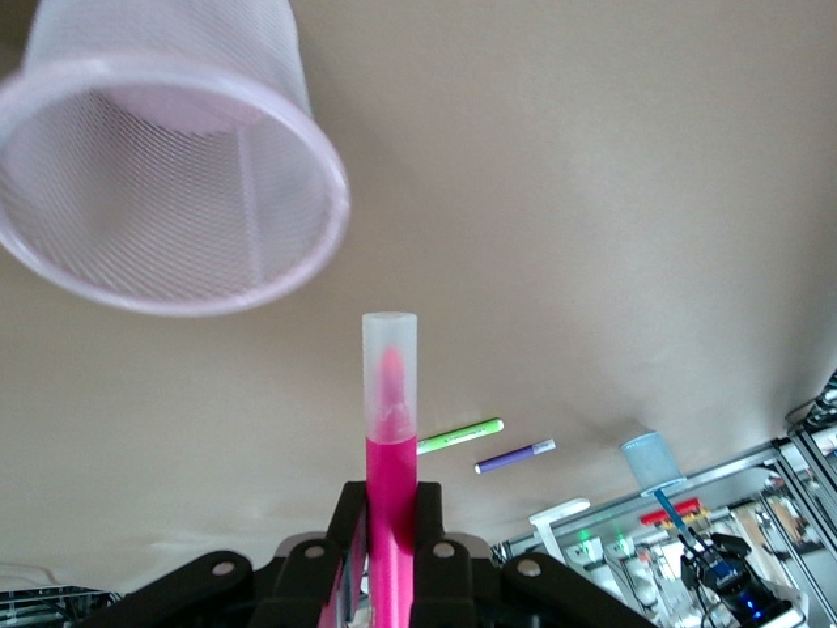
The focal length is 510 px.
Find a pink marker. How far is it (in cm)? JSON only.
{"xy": [387, 330], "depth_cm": 14.0}
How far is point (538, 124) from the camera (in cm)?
27.1
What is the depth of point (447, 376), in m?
0.506
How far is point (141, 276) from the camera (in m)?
0.167
